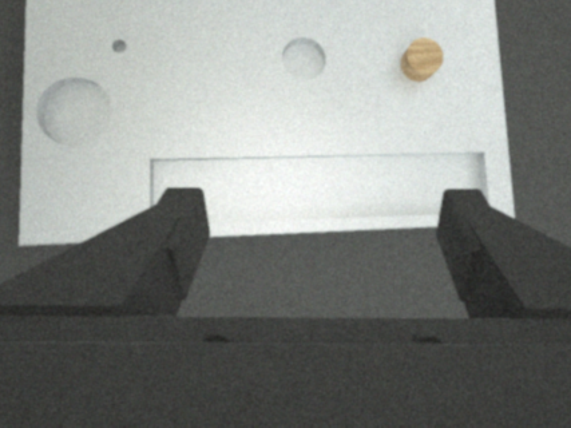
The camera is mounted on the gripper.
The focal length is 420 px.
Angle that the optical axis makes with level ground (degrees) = 86
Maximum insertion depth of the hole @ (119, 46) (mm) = 5
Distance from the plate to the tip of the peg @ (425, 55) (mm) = 10
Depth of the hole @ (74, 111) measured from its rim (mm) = 6
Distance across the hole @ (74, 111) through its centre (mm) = 29
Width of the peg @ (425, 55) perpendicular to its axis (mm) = 16
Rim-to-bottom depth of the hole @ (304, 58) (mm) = 6
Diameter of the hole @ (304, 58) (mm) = 20
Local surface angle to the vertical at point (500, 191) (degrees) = 90
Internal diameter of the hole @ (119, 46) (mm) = 6
